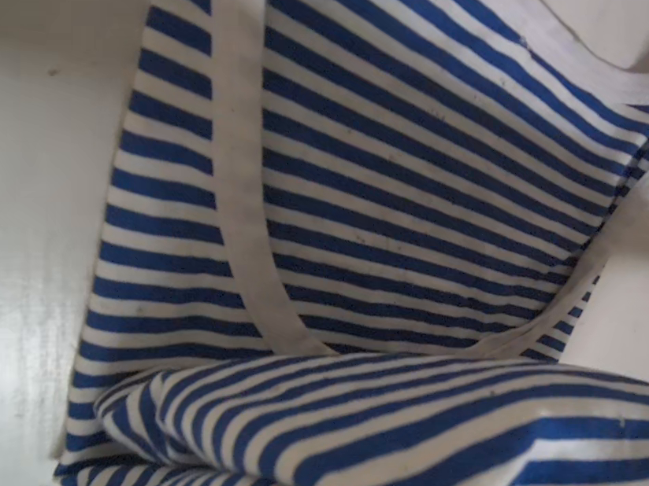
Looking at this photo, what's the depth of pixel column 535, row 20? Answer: Somewhere near 18.8 centimeters.
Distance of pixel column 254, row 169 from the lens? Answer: Roughly 16.1 centimeters from the viewpoint.
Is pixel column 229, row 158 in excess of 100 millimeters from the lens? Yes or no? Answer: yes
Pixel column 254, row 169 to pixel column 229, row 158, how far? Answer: Around 0.8 centimeters, point to point.
